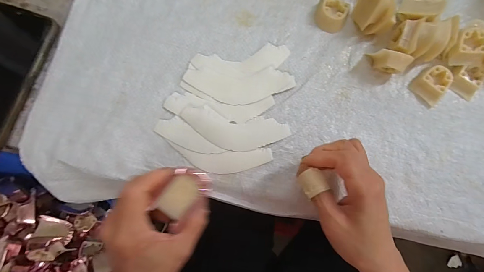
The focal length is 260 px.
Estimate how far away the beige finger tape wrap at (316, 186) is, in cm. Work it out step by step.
Endpoints: (307, 168), (320, 194)
Real size ≈ 2.6 cm
Apparent size = √((320 − 307)² + (194 − 168)²) = 29 px
Depth = focal length × real size / apparent size = 260 × 2.6 / 29 = 23.3 cm
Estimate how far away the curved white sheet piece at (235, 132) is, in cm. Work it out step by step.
Endpoints: (180, 115), (288, 136)
Real size ≈ 12.2 cm
Apparent size = √((288 − 180)² + (136 − 115)²) = 110 px
Depth = focal length × real size / apparent size = 260 × 12.2 / 110 = 28.8 cm
